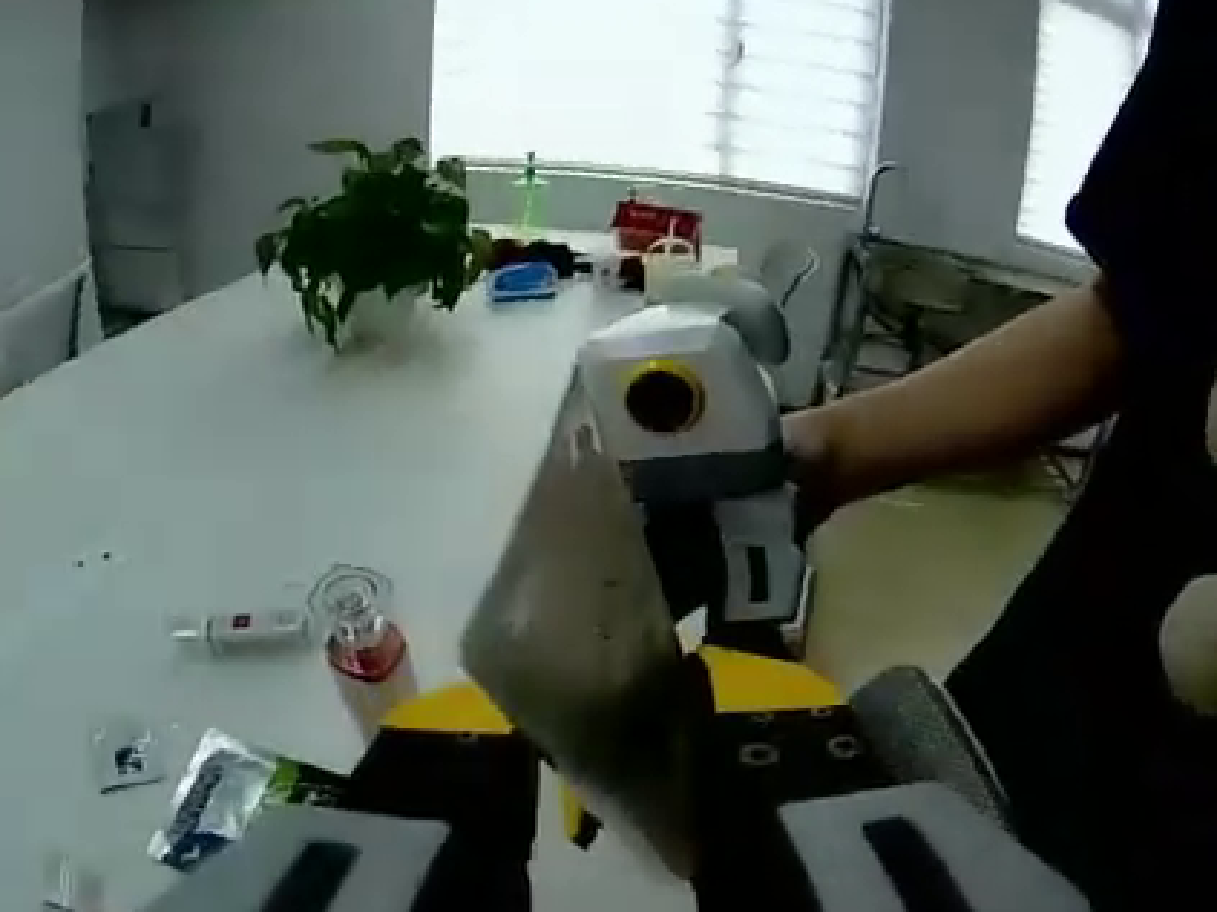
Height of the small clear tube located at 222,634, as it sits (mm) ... 32
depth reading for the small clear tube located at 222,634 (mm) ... 380
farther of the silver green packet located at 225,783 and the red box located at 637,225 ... red box
